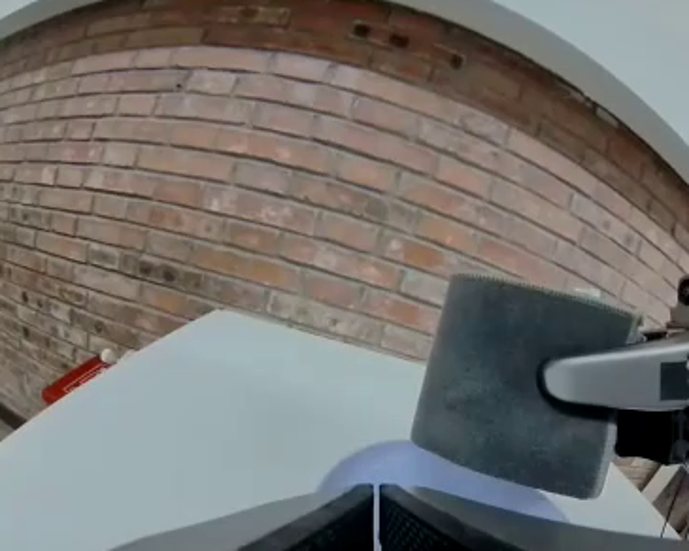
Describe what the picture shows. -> A gripper holds up a dark grey cloth-like piece over a white tabletop, with a brick wall behind it and another gripper's dark fingers at the bottom edge.
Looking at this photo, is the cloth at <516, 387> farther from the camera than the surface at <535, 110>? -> No
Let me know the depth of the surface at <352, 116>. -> 0.546 m
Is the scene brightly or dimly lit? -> It is brightly lit, and the white surface looks washed out.
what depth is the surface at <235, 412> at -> 0.287 m
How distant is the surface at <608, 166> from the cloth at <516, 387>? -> 0.722 m
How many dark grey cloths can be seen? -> Just one
